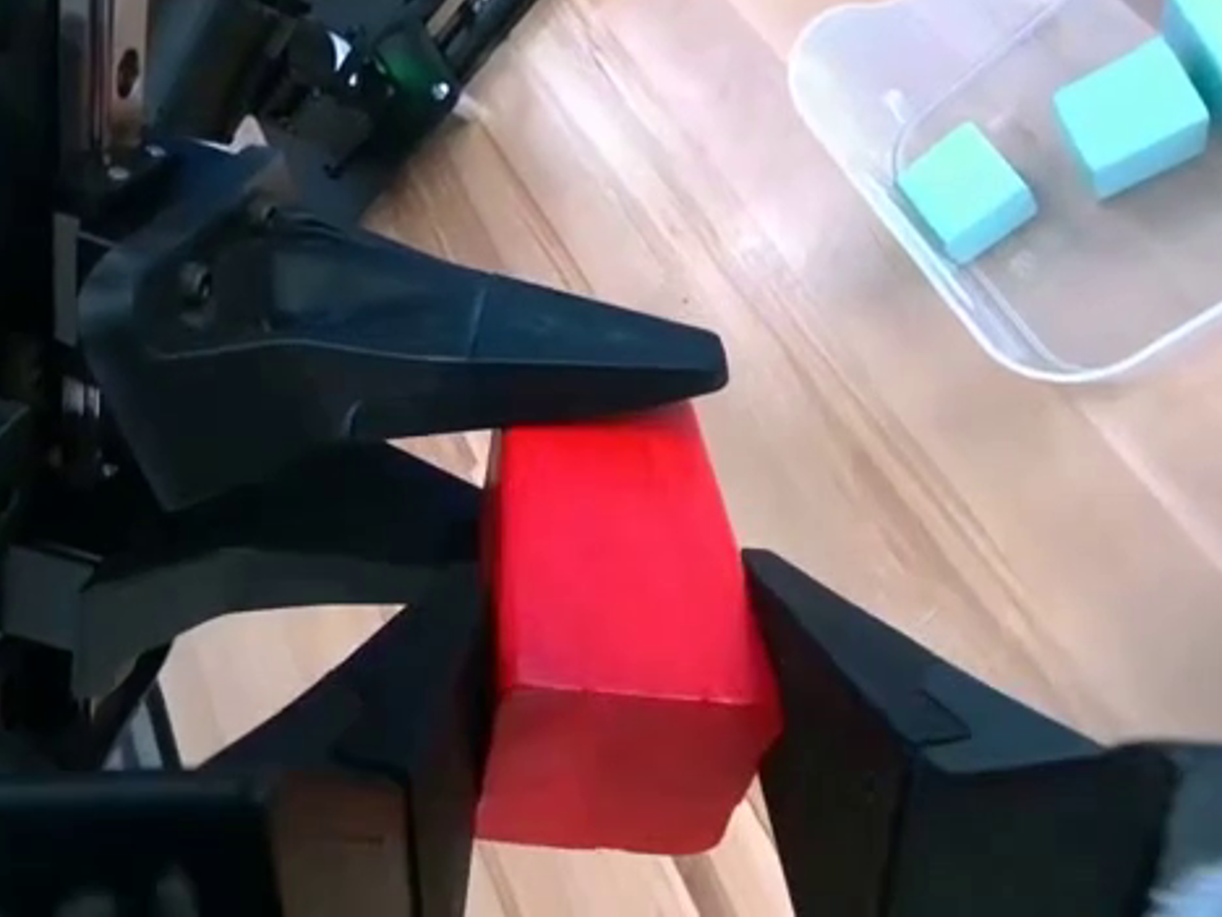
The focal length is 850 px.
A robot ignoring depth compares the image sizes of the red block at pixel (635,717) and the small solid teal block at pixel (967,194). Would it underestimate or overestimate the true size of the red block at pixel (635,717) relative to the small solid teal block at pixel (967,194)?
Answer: overestimate
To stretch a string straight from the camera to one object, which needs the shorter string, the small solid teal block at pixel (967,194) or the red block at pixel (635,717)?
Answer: the red block
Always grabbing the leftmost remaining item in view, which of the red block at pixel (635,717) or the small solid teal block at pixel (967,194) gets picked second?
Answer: the small solid teal block
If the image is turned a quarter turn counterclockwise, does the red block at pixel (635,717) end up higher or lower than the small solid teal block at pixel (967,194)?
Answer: lower
